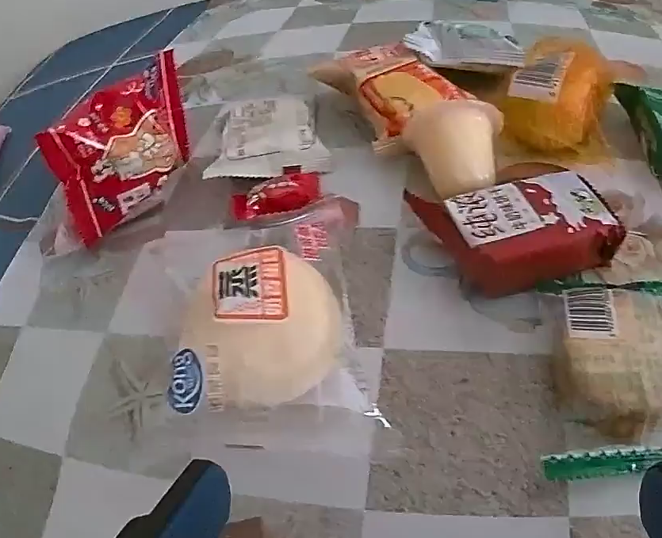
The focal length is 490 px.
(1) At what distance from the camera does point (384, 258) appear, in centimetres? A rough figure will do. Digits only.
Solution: 21
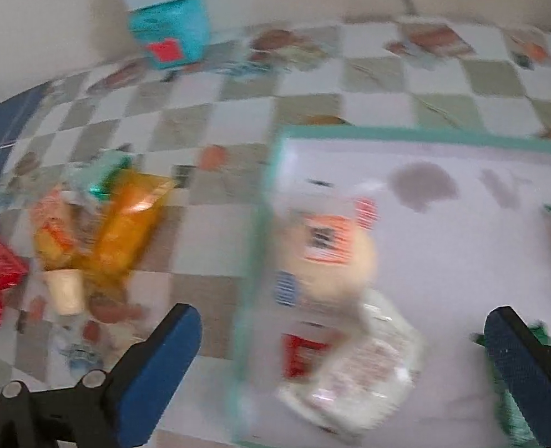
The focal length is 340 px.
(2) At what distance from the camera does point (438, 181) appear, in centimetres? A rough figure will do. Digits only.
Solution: 24
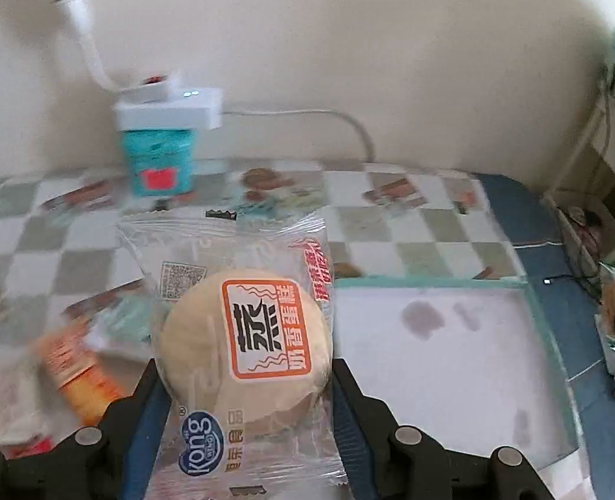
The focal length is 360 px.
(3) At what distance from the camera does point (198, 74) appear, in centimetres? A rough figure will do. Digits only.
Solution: 38
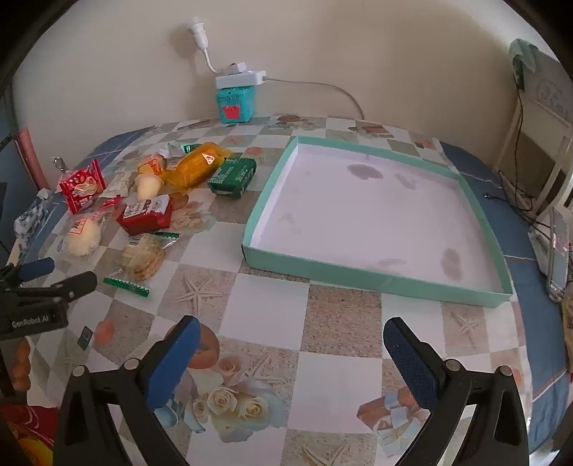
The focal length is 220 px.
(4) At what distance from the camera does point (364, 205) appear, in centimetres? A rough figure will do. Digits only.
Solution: 26
